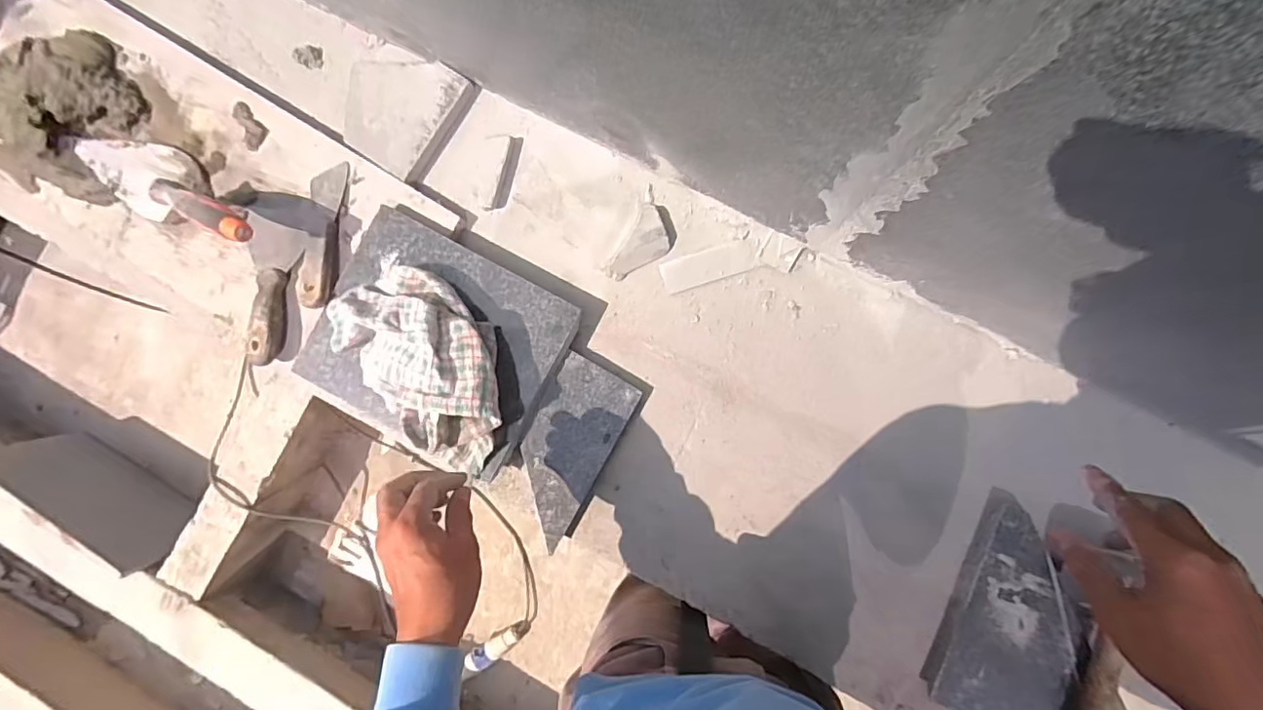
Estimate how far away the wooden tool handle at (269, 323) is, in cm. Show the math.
Opposite edges: (278, 268), (259, 366)
Physical size ≈ 11.4 cm
Size in pixels = √((278 - 259)² + (366 - 268)²) = 100 px
Focal length ≈ 540 px
Depth = focal length × physical size / size in pixels = 540 × 11.4 / 100 = 61.6 cm
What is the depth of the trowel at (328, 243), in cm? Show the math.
Opposite edges: (333, 166), (312, 308)
Physical size ≈ 16.7 cm
Size in pixels = √((333 - 312)² + (308 - 166)²) = 144 px
Depth = focal length × physical size / size in pixels = 540 × 16.7 / 144 = 62.6 cm
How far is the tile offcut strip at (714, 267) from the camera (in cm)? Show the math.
Opposite edges: (662, 280), (757, 252)
Physical size ≈ 11.5 cm
Size in pixels = √((757 - 662)² + (280 - 252)²) = 99 px
Depth = focal length × physical size / size in pixels = 540 × 11.5 / 99 = 62.7 cm
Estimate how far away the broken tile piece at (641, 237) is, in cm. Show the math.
Opposite edges: (659, 207), (614, 279)
Physical size ≈ 9.9 cm
Size in pixels = √((659 - 614)² + (279 - 207)²) = 85 px
Depth = focal length × physical size / size in pixels = 540 × 9.9 / 85 = 62.9 cm
